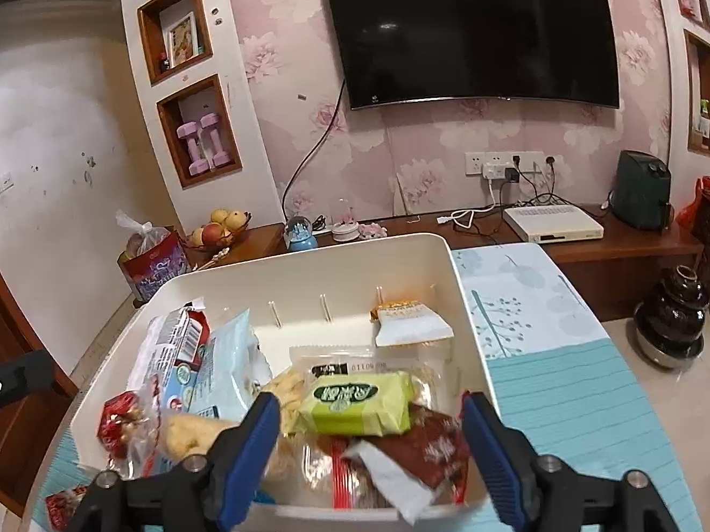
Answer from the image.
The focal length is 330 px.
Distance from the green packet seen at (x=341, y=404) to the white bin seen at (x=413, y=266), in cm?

18.1 centimeters

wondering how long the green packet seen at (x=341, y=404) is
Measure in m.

0.061 meters

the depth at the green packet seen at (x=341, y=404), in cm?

17.2 centimeters

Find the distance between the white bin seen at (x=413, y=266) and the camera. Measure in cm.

31.6 centimeters

